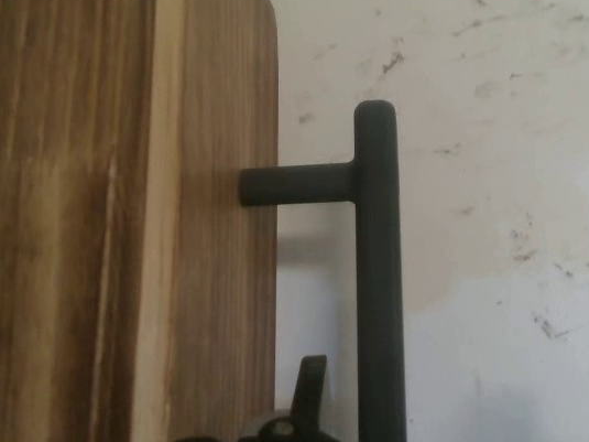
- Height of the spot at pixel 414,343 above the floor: 0.0 inches
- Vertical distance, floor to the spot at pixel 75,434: 5.3 inches
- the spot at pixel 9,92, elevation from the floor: 5.4 inches
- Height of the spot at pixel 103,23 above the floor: 5.3 inches
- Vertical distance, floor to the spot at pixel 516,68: 0.0 inches
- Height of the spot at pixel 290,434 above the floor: 6.2 inches
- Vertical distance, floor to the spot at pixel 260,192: 2.7 inches
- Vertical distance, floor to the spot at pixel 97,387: 5.3 inches
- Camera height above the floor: 11.0 inches
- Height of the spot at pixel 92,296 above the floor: 5.3 inches
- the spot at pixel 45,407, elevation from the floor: 5.4 inches
